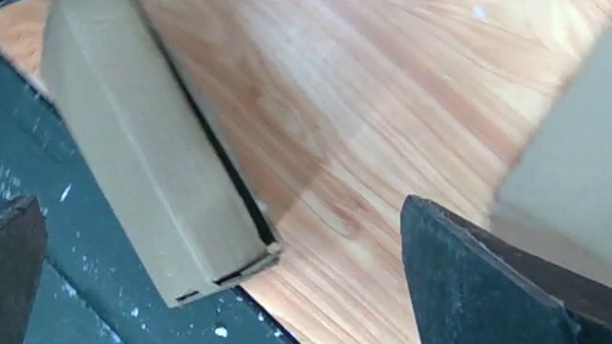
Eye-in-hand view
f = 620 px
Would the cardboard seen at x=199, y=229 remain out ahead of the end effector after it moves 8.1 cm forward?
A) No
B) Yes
A) No
